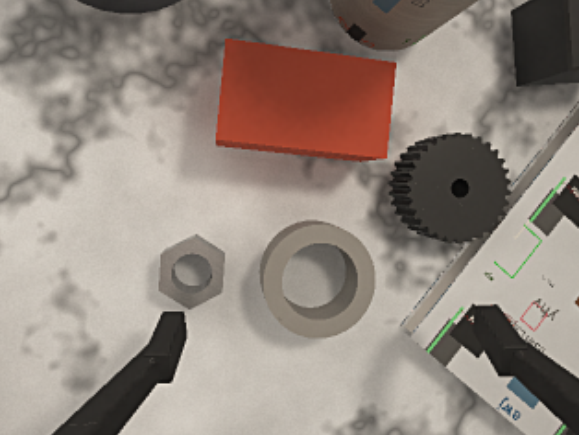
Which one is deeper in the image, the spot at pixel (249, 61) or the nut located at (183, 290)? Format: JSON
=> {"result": "nut located at (183, 290)"}
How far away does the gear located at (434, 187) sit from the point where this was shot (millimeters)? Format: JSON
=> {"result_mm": 195}
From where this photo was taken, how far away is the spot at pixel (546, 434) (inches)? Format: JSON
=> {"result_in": 8.7}
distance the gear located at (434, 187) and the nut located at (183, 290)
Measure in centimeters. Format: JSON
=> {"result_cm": 11.3}
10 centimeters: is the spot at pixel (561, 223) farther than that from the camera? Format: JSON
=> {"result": true}
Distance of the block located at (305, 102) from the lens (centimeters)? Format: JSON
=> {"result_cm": 17.2}
